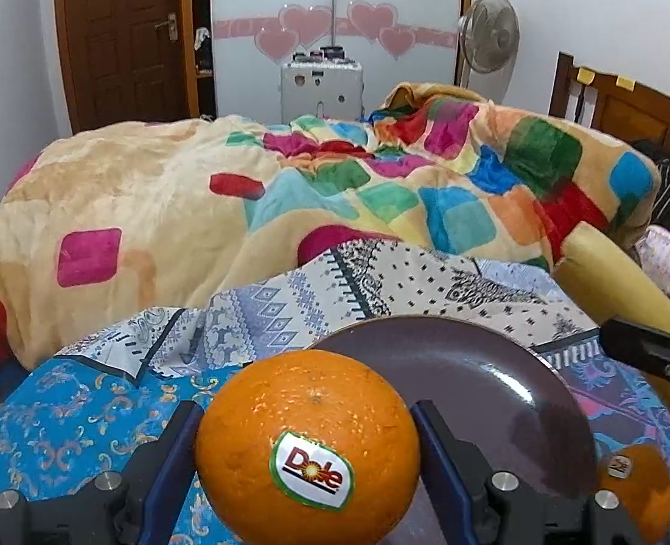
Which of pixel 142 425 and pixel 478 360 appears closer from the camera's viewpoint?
pixel 142 425

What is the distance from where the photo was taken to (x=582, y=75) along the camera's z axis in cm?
113.7

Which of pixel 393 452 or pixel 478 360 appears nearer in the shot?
pixel 393 452

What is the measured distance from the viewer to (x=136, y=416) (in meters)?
0.194

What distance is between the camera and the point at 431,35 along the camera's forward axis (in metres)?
1.762

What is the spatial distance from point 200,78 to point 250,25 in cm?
37.7

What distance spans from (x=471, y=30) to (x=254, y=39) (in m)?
1.030

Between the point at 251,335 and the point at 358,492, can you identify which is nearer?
the point at 358,492

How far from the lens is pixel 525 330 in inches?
10.36

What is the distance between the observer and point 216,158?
621 mm

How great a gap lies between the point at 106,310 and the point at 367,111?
1.846m

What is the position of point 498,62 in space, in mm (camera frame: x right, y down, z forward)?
(796, -1025, 1476)

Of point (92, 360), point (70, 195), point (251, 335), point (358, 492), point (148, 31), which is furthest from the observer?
point (148, 31)

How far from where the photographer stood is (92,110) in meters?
1.932

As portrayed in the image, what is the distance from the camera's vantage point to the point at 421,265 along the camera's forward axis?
1.307 feet

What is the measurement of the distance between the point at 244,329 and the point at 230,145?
0.466 metres

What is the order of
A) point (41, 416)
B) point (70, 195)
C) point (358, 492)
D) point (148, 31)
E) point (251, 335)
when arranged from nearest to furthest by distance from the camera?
point (358, 492), point (41, 416), point (251, 335), point (70, 195), point (148, 31)

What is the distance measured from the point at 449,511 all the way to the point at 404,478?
0.015 m

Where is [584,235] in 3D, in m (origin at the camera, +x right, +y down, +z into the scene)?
(0.114, -0.020, 0.144)

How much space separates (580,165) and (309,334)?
1.785 feet

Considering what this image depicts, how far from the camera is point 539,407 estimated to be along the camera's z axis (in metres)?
0.200

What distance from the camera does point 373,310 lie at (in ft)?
1.111

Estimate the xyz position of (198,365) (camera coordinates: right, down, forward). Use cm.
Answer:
(-13.5, 9.0, 34.4)
